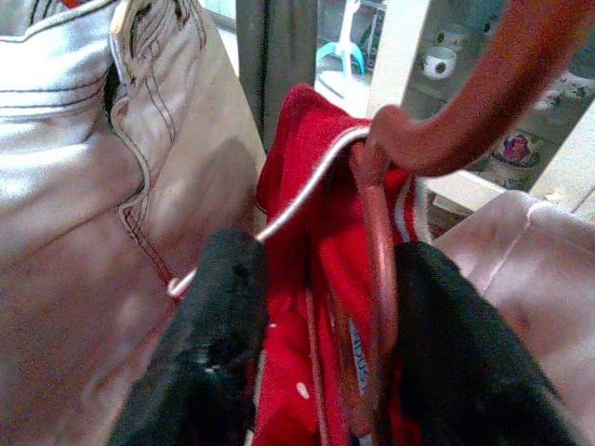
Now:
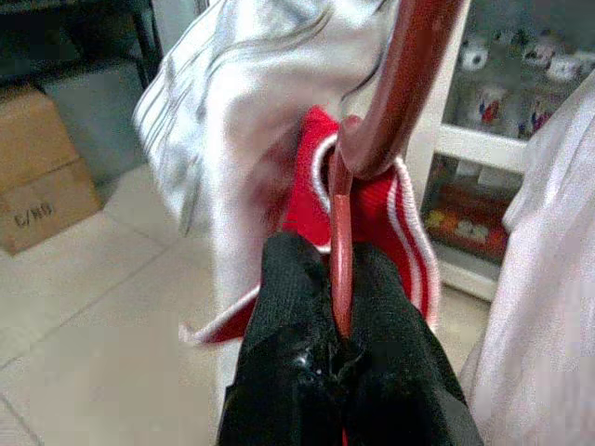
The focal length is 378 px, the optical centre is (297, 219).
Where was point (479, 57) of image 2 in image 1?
[443, 64]
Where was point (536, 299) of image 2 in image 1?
out of view
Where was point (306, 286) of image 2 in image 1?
on the gripper
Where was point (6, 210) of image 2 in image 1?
out of view
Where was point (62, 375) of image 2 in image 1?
out of view
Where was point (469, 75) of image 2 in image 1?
[431, 83]
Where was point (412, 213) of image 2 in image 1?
moved
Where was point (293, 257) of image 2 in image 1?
on the gripper
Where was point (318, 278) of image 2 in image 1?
on the gripper
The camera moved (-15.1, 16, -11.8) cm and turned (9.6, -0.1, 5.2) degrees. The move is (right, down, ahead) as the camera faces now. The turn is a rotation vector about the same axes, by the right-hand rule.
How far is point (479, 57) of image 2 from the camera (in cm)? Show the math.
Match in image 1: (443, 64)
Lens distortion: small
Without the rotation = (443, 64) rotated by (-9.6, 0.1, -5.2) degrees = (425, 122)
Disparity in y = 122 - 57 = 65 px
Pixels from centre = 122 - 219 = -97 px
Depth = (focal length * move down - pixels from centre * move ahead) / disparity = (378 * 16 - (-97) * (-11.8)) / 65 = (6048 - 1144.6) / 65 = 4903.4 / 65 = 75.4 cm
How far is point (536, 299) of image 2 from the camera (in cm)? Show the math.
Match in image 1: out of view, so can't triangulate
Depth by eye: about 38.9 cm
